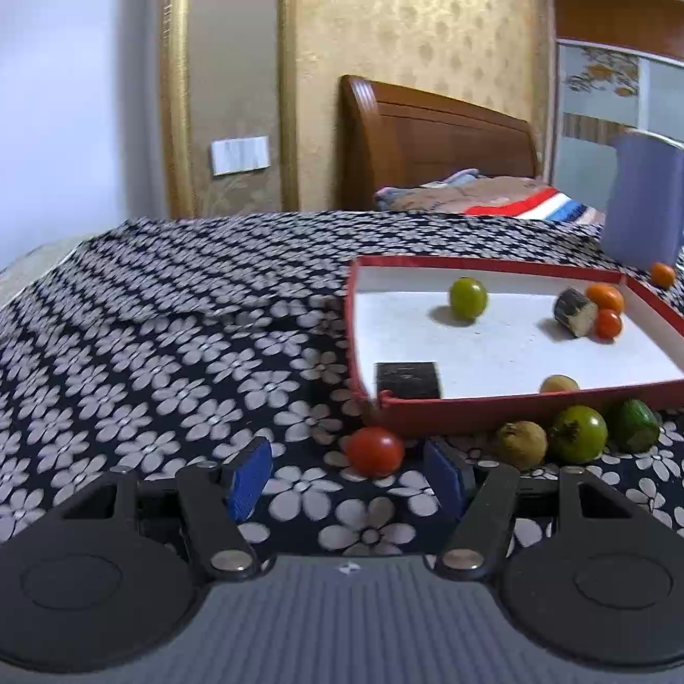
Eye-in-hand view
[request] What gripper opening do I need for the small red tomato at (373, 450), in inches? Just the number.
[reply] 1.1
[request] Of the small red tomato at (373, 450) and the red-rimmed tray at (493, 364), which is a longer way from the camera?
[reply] red-rimmed tray
